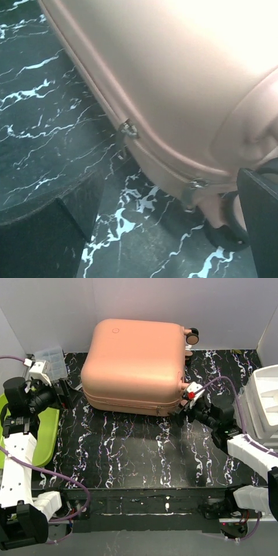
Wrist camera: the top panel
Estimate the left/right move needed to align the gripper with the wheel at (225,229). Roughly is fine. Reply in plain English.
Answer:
The TCP must translate sideways to align with the wheel at (225,229), by 6 cm to the right.
